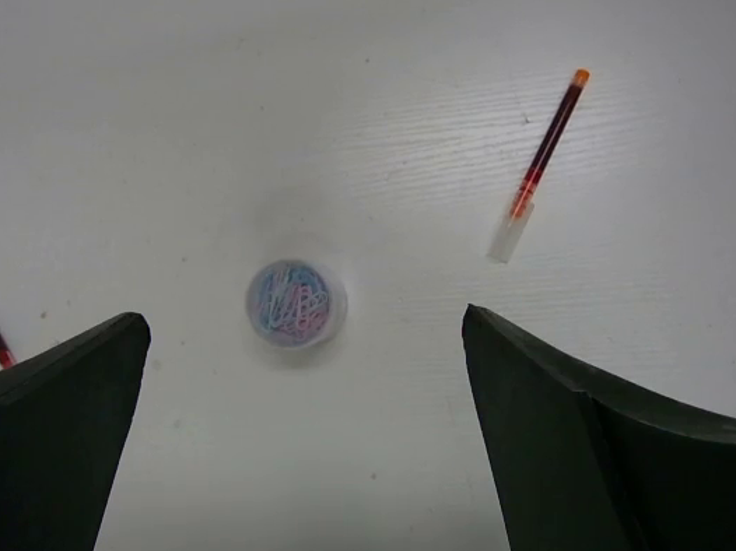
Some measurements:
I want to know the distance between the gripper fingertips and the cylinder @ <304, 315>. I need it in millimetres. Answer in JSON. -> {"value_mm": 203}
